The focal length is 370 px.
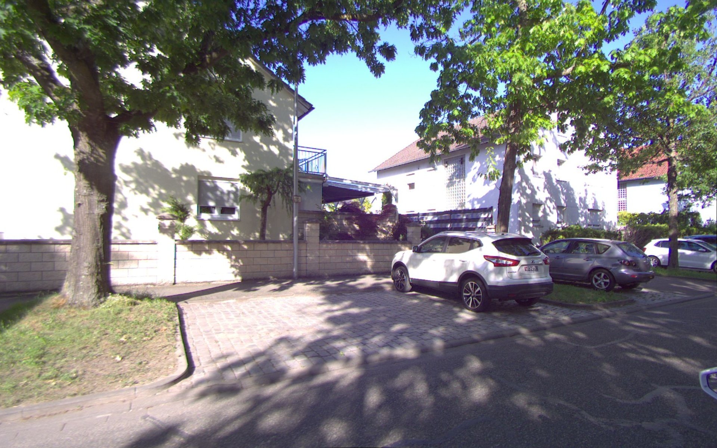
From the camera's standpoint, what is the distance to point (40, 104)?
525 centimetres

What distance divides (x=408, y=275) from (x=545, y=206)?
52.3ft

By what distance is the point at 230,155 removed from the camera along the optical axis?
12.9m

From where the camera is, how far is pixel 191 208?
40.4 feet

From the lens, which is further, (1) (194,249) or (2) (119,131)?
(1) (194,249)

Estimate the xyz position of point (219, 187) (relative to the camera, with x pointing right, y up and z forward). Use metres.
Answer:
(-4.96, 1.32, 12.88)

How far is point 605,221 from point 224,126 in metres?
27.1

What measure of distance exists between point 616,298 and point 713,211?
42193 mm

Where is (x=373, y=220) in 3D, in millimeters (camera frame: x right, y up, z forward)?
(471, 223, 14657)

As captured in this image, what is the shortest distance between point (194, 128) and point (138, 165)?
228 inches

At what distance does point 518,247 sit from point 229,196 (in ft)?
31.9

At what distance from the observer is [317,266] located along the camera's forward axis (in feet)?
38.1

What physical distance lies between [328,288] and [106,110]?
19.1 ft

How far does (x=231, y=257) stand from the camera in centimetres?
1025

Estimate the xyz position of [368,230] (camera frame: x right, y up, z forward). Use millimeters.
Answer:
(297, -165, 15856)

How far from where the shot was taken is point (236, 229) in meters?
13.0

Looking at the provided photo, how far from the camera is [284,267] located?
36.3 ft

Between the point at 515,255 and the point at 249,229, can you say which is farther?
the point at 249,229

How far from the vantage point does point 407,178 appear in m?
29.0

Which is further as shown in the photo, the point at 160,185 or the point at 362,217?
the point at 362,217

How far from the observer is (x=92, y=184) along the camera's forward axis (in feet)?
19.4

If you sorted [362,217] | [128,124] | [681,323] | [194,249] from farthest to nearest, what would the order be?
[362,217]
[194,249]
[681,323]
[128,124]

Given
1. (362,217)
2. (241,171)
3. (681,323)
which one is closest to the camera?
(681,323)
